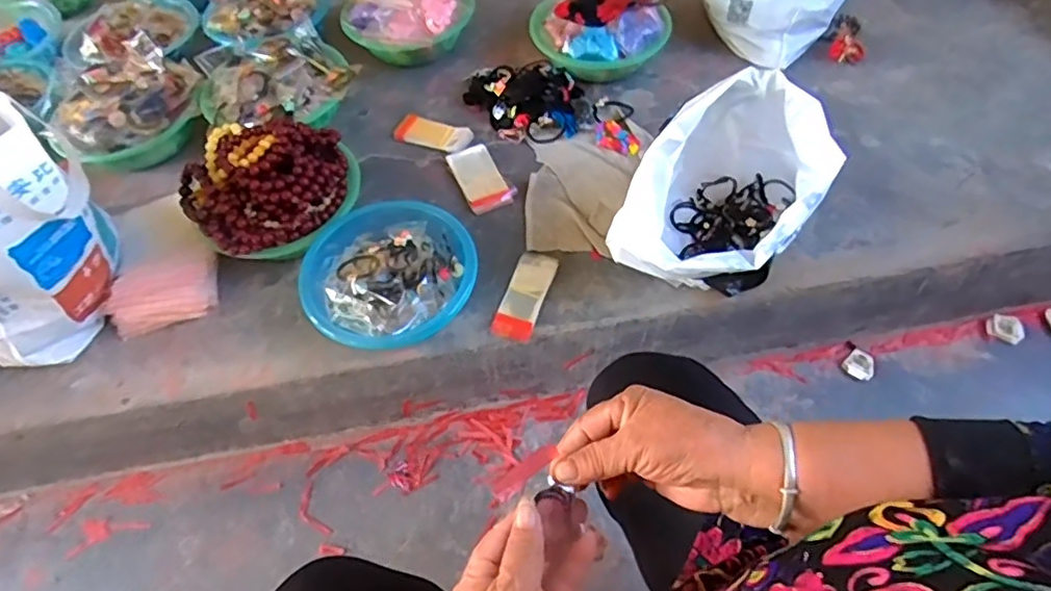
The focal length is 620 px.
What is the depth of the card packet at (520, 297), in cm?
84.4
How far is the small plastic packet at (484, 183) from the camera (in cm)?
97.2
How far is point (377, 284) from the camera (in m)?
0.79
